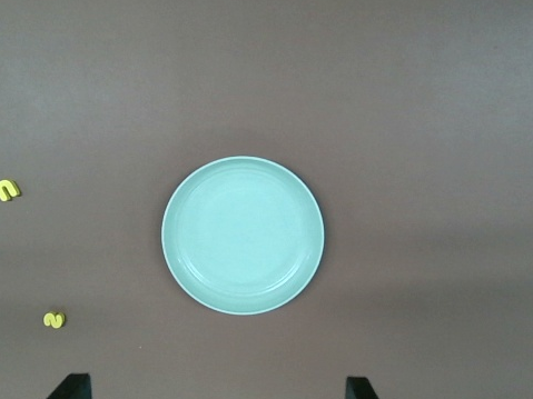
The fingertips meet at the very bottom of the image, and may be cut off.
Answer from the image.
> Work out how much the end effector should move sideways and vertically to point at the blue plate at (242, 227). Answer in centimeters.
0.3 right and 1.8 up
> Along the approach vector, what's the offset from the TCP to the blue plate (centimeters)? Leave out the unit.
38.4
